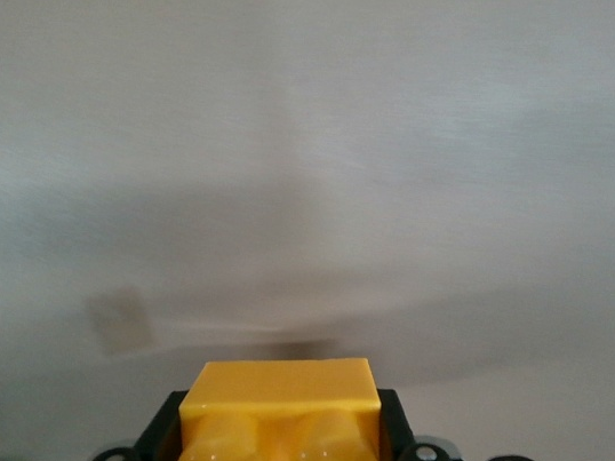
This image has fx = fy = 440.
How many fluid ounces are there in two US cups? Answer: There are 16 US fluid ounces in two US cups.
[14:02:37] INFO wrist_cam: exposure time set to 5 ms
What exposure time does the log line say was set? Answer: 5 ms
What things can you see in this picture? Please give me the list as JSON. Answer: ["shiny grey surface with blurry reflections", "yellow-orange blocky piece with rounded bumps", "black parts with round fasteners"]
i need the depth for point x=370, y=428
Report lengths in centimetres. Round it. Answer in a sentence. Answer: The camera is separated from point x=370, y=428 by 13 centimetres.
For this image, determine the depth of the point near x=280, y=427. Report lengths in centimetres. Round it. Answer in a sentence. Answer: Seen from the camera, the point near x=280, y=427 lies at a depth of 13 centimetres.
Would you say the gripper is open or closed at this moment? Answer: It isn't clear from this view, since the gap between any fingers can't be seen.
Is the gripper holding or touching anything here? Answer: I can't tell for sure, because the blocky piece between the black parts could be either something held or part of the gripper itself.
